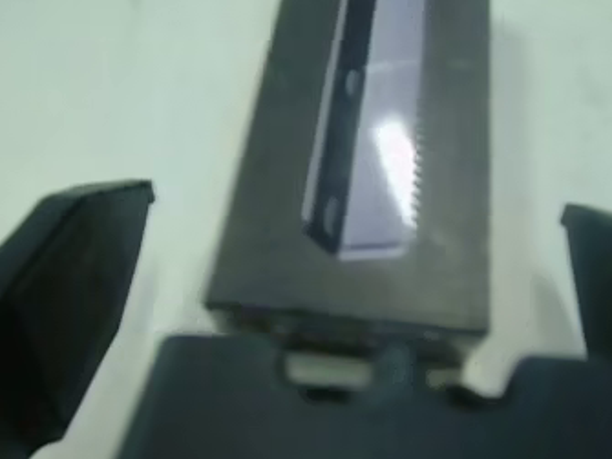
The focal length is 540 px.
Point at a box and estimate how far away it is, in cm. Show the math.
Position in the image: (357, 225)
Opposite edges: (251, 127), (489, 156)
Size in pixels = √((489 - 251)² + (156 - 127)²) = 240 px
Real size ≈ 5.0 cm
Distance from the camera = focal length · real size / size in pixels = 540 · 5.0 / 240 = 11.2 cm
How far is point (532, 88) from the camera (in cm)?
14.8
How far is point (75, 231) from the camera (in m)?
0.086
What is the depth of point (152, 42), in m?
0.159
